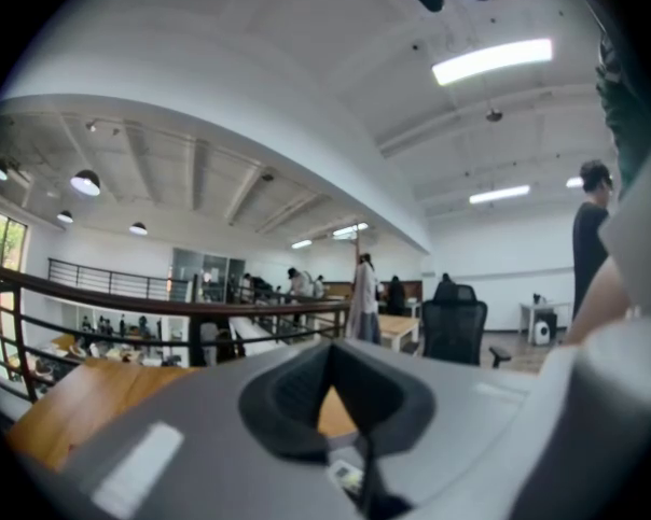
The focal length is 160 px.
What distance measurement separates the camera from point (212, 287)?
518.3 cm

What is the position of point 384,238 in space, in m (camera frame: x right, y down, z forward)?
(1.999, -0.737, 5.313)

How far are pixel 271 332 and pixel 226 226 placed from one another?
4363 millimetres

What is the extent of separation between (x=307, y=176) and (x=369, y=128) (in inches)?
67.57

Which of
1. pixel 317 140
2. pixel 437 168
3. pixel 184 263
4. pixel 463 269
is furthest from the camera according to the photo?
pixel 184 263

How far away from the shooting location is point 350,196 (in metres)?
1.675

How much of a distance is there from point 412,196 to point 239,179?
4.063 meters

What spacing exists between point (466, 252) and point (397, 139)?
3.320 m

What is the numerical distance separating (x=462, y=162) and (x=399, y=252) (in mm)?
3131

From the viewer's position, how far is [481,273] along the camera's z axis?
3.061 meters

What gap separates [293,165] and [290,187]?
9.004 feet

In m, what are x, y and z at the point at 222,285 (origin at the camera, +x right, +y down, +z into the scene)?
(-3.815, 0.958, 5.439)

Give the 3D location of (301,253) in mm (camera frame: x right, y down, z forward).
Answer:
(-962, -257, 6396)

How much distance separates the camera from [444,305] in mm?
1046

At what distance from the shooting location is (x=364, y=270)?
1.191m

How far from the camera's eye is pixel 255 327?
3.141 meters

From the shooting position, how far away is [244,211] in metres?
4.930

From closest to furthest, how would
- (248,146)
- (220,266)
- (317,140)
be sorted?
(248,146)
(317,140)
(220,266)

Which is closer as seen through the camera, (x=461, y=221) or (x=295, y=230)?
(x=461, y=221)

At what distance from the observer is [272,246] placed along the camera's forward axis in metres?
6.090

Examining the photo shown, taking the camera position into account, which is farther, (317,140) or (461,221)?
(461,221)

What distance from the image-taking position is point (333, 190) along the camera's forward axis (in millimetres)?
1577
